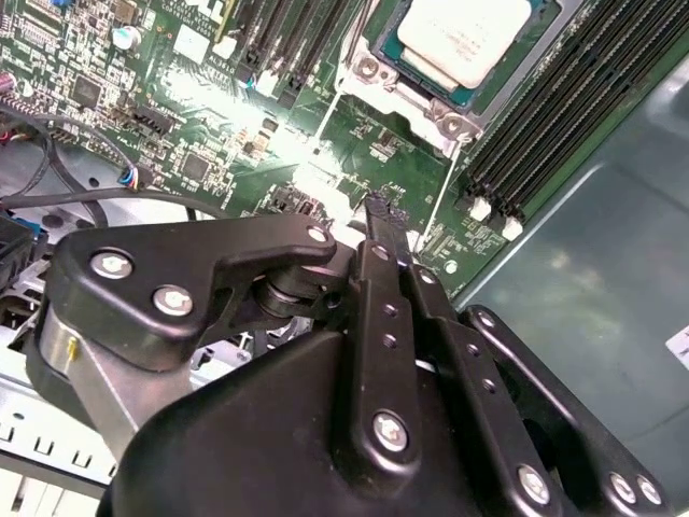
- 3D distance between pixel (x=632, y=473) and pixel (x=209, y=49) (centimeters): 21
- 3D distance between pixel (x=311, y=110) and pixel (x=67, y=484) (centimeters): 23
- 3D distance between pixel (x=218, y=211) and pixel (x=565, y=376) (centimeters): 17
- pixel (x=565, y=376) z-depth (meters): 0.16
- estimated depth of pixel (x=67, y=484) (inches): 9
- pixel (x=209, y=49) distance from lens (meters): 0.19
